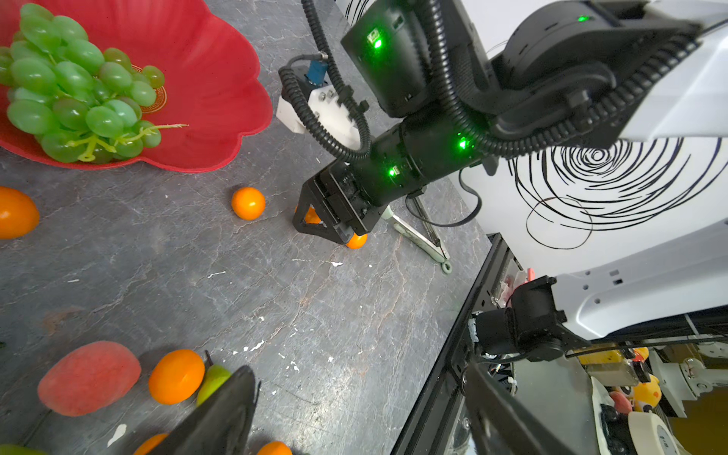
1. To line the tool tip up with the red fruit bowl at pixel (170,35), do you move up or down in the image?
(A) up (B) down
A
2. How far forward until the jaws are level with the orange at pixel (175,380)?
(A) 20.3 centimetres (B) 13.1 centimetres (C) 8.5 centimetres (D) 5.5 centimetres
D
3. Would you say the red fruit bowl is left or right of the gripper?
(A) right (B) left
B
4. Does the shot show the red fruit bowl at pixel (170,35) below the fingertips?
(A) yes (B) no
B
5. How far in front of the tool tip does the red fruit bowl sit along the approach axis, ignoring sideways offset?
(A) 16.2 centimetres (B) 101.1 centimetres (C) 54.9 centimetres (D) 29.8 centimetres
D
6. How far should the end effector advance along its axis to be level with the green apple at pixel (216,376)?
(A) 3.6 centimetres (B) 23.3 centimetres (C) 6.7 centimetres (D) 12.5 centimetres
C
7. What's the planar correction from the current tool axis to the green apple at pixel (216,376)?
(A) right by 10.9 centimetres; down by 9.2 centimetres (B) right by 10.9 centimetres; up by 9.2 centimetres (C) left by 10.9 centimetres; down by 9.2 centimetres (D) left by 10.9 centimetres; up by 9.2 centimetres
C
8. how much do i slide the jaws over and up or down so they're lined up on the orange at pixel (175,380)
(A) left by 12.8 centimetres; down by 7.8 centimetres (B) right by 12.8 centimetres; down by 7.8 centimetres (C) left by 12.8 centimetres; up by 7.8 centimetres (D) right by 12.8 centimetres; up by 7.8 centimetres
A
